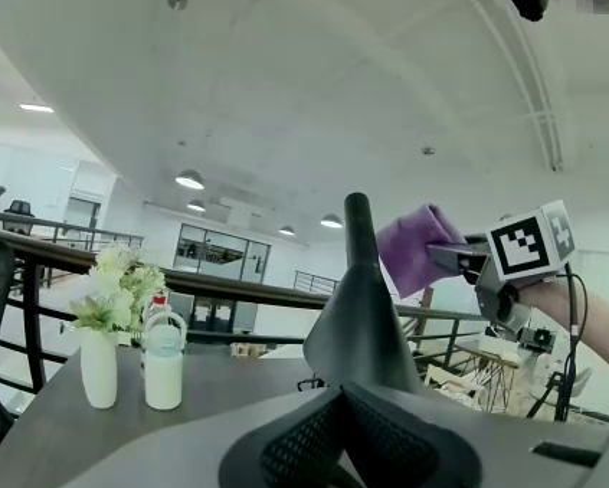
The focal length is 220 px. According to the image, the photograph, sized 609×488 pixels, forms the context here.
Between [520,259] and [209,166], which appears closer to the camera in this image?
[520,259]

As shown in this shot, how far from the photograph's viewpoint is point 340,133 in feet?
11.409

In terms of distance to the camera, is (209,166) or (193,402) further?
(209,166)

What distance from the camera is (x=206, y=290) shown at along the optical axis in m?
0.792

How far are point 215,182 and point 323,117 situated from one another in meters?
3.356

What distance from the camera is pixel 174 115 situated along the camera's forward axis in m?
3.307

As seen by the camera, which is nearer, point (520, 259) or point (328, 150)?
point (520, 259)

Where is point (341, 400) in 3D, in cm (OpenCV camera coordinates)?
(1.6, 7.7, 8.8)

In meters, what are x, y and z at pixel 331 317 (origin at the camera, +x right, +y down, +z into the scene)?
(0.030, 0.083, 0.235)

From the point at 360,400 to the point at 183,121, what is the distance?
455.3cm

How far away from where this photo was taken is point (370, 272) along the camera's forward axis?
10.33 inches

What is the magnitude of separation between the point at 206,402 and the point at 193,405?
1.32 inches

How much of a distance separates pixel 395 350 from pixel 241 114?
4047 mm

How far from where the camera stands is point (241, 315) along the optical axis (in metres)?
7.264

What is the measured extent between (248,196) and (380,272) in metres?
6.180

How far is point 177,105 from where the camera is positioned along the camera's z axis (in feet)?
10.159

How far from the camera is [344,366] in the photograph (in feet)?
0.614

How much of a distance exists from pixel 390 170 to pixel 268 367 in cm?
420.8

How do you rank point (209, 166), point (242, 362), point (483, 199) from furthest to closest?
point (209, 166)
point (483, 199)
point (242, 362)

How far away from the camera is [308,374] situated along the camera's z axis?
69.2 centimetres

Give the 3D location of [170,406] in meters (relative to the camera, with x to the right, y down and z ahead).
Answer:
(-0.314, 0.342, 0.376)

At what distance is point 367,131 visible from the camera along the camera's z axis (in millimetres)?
3264

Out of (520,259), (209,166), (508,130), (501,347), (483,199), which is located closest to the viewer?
(520,259)
